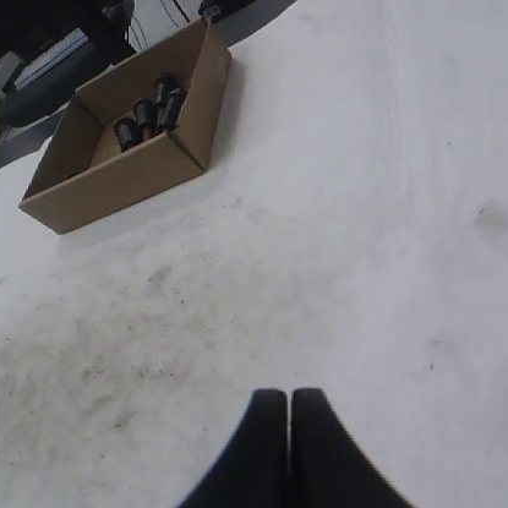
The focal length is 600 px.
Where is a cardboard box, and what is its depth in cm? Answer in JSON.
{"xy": [85, 180], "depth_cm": 43.6}
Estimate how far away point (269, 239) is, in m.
0.345
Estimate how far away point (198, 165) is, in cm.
42.4
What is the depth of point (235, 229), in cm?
36.9
